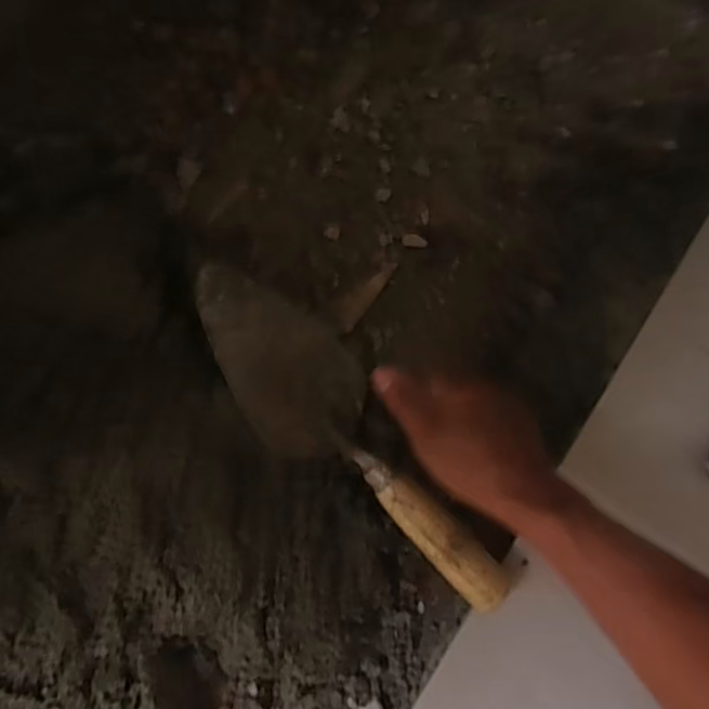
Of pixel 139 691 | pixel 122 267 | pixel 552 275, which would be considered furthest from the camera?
pixel 552 275

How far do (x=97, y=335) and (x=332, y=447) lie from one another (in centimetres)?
19.5

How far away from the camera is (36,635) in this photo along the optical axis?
1.413 ft

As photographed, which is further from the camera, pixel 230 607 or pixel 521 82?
pixel 521 82

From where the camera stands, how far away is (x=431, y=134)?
527mm

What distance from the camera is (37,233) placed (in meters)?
0.464

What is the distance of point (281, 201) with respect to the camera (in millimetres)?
514

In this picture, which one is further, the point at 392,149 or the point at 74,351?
the point at 392,149

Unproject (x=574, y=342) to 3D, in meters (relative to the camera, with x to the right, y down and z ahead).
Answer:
(0.178, -0.010, 0.503)

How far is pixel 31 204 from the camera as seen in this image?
0.464 m

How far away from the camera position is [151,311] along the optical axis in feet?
1.530

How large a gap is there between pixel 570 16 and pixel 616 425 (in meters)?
0.355

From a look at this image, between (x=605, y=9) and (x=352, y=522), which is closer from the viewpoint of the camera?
(x=352, y=522)

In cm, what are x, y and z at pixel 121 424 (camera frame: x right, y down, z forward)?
(-16.3, 4.9, 43.7)

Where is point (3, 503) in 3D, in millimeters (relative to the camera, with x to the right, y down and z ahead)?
(-239, 101, 426)

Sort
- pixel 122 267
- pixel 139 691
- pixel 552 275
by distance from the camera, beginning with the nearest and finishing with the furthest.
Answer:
pixel 139 691
pixel 122 267
pixel 552 275

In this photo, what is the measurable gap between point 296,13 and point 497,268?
294mm

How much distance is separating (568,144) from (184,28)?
353 mm

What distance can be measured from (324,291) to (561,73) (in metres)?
0.294

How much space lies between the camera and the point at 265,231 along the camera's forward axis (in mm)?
506

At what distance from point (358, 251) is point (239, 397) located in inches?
6.35

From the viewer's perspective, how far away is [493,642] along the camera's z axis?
46.2 centimetres

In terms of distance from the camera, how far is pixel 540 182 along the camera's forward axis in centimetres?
54.7
